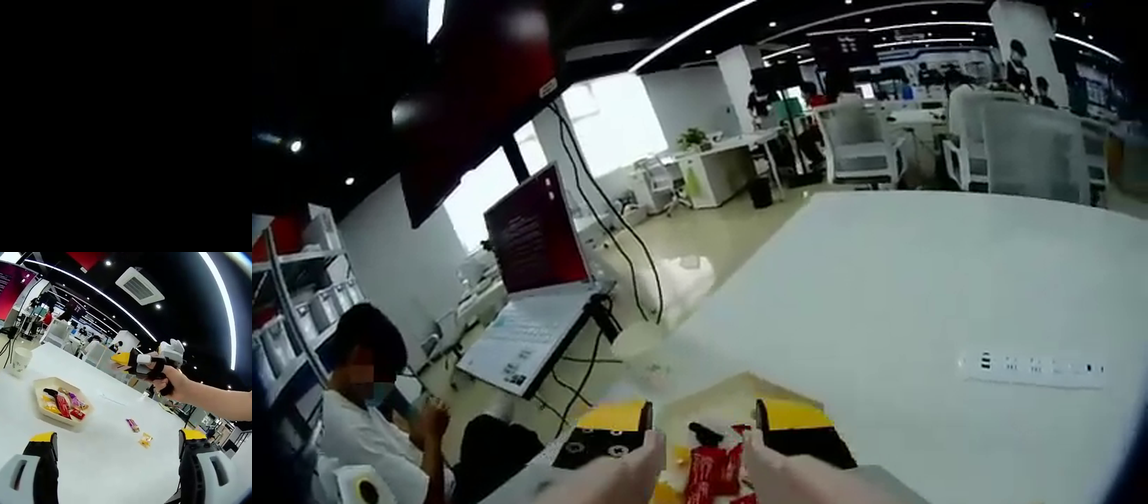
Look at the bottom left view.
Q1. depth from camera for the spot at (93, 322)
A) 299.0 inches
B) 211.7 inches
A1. B)

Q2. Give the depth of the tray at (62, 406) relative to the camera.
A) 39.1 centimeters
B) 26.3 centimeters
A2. B)

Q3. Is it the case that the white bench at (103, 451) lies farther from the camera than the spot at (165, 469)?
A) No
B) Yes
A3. A)

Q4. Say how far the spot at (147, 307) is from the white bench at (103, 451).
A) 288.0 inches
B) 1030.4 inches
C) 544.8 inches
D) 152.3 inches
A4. D)

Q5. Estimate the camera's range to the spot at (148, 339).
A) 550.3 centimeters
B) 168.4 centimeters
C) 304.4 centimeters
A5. A)

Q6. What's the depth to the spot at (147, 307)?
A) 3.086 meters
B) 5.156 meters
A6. A)

